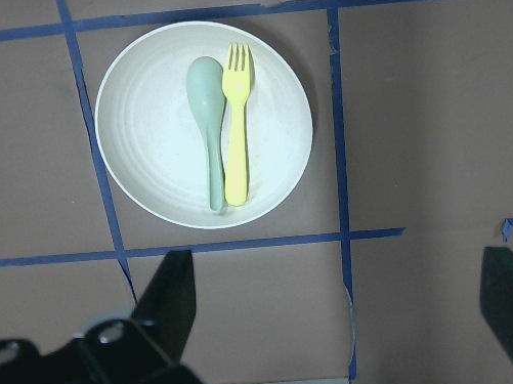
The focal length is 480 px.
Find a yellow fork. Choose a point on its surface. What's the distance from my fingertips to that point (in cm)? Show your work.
Where the fingertips would meet: pixel (336, 260), depth ≈ 15.9 cm
Yellow fork: pixel (236, 84), depth ≈ 42.9 cm
Forward = object depth - fingertip depth = 42.9 - 15.9 = 27.0 cm
Right of the fingertips ≈ -7.1 cm
Down from the fingertips ≈ -9.2 cm
Total distance = √(forward² + right² + down²) = √(27.0² + (-7.1)² + (-9.2)²) = 29.4 cm
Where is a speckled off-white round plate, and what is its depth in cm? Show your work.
Position in the image: (146, 130)
Edges: (95, 124), (311, 124)
Apparent size = 311 - 95 = 216 px
Physical size ≈ 19.7 cm
Depth = focal length × physical size / apparent size = 480 × 19.7 / 216 = 43.8 cm
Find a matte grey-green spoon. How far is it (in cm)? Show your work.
Position in the image: (206, 96)
Edges: (201, 58), (221, 209)
Apparent size = √((221 - 201)² + (209 - 58)²) = 152 px
Physical size ≈ 14.7 cm
Depth = focal length × physical size / apparent size = 480 × 14.7 / 152 = 46.4 cm
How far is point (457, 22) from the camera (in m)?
0.433
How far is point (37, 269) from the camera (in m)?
0.508
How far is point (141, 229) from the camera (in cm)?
49.7
